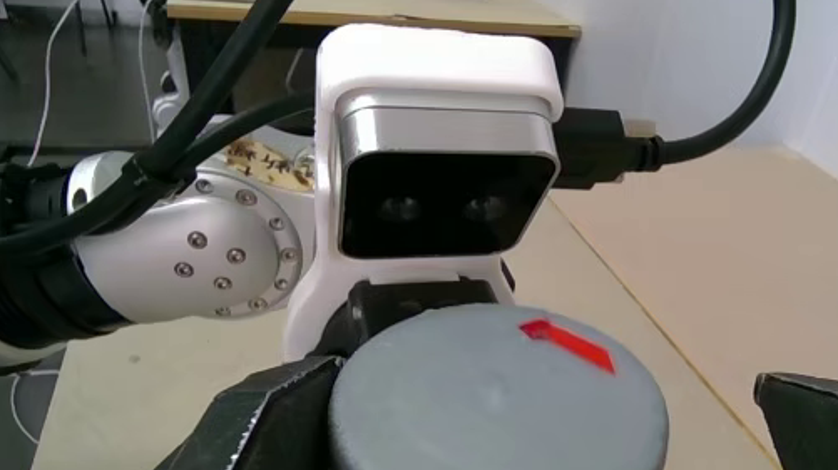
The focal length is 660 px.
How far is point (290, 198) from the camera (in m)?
0.215
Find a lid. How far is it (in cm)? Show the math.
Pixel: (499, 432)
Edges: (332, 440), (666, 440)
Apparent size = 666 - 332 = 334 px
Real size ~ 4.4 cm
Distance from the camera = focal length * real size / apparent size = 660 * 4.4 / 334 = 8.7 cm
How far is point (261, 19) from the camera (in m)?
0.126
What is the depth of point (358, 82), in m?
0.119
